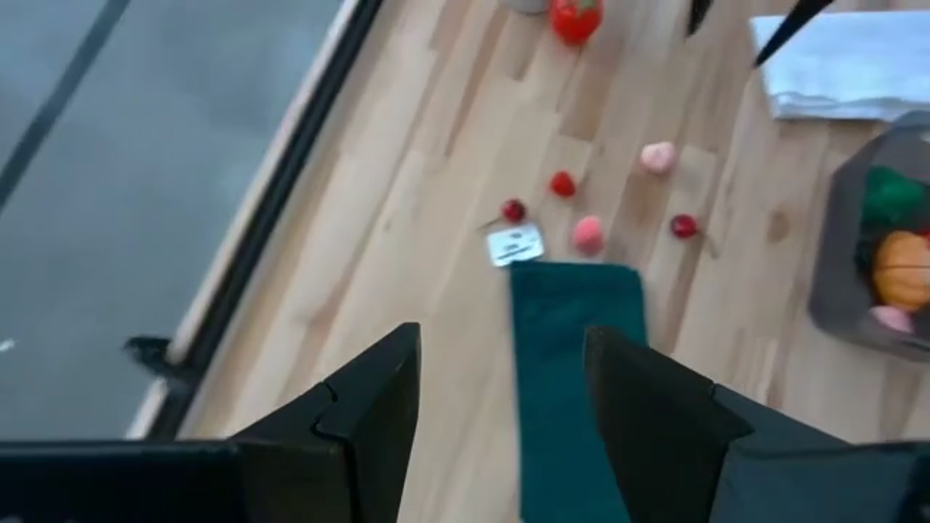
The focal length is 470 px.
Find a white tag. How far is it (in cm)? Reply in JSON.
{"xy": [515, 244], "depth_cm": 46.2}
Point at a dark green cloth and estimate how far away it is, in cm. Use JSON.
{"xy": [570, 297], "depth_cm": 43.8}
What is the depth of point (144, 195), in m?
1.499
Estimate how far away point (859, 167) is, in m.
0.425
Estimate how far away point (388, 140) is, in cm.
49.6
